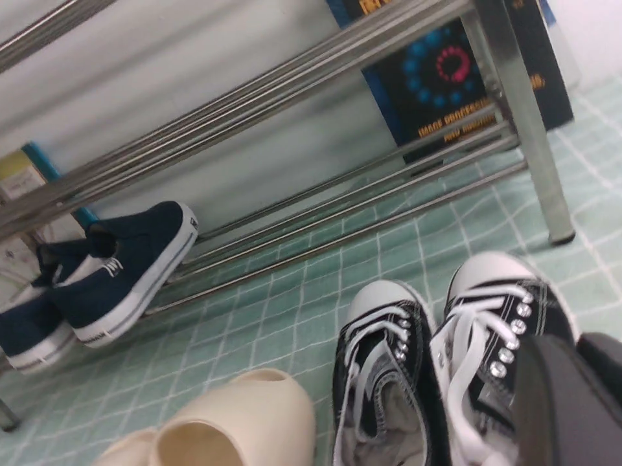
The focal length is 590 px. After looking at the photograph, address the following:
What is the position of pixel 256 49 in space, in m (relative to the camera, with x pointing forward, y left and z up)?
(0.731, 0.067, 0.227)

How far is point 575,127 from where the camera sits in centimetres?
67.0

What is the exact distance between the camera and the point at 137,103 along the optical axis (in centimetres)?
77.7

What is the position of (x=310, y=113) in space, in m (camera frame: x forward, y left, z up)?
(0.771, 0.001, 0.157)

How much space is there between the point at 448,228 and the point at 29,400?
53.9 cm

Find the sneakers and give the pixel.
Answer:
(488,304)

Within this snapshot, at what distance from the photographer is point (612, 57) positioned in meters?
0.741

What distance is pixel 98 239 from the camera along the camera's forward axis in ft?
2.353

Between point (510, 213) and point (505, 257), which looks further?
point (510, 213)

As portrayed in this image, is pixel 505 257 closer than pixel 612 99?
Yes

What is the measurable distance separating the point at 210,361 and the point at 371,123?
370 millimetres

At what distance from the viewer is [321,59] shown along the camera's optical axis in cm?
46.9

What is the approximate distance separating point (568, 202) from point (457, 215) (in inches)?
4.48

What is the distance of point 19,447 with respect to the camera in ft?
2.106

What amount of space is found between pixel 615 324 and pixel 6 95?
2.495 feet

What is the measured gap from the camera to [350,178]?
2.562ft

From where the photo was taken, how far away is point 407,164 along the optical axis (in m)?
0.728

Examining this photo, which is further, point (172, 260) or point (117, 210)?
point (117, 210)
